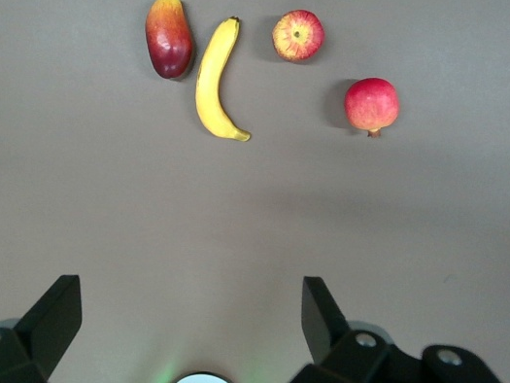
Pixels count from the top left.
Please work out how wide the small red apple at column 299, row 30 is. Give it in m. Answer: 0.071 meters wide.
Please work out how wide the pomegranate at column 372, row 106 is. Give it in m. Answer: 0.075 meters wide.
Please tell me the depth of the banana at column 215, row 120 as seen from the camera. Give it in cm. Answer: The camera is 58.9 centimeters from the banana at column 215, row 120.
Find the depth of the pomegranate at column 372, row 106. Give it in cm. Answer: 52.8 centimeters, roughly.
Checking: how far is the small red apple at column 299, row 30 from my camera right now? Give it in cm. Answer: 52.3 centimeters from the camera.
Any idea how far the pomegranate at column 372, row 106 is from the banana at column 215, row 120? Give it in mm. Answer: About 230 millimeters apart.
